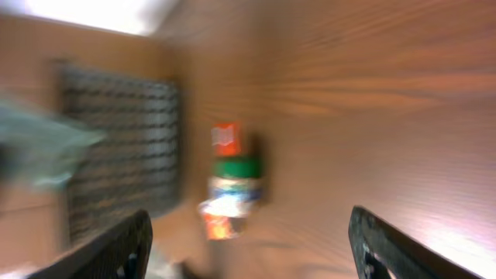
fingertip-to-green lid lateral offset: left: 0.8 inches
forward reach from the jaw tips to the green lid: 9.6 inches
